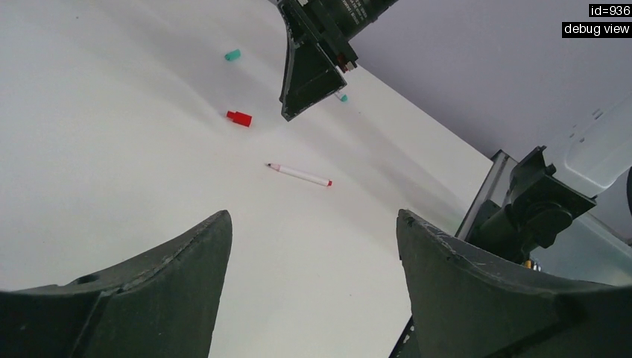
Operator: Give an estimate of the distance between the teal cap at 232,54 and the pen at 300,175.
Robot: About 281 mm.
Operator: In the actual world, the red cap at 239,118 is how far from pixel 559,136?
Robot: About 603 mm.
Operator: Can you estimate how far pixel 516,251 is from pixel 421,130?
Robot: About 291 mm.
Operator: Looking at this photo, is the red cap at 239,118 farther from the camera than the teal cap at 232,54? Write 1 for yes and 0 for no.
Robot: 0
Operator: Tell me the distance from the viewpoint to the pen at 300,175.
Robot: About 419 mm.
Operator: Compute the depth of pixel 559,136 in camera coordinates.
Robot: About 617 mm.
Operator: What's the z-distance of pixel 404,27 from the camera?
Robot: About 692 mm.
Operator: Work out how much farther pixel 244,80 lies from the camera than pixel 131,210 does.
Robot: About 216 mm.
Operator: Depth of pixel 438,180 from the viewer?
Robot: About 531 mm.
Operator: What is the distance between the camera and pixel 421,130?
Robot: About 623 mm.
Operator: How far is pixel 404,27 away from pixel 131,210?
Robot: About 642 mm.
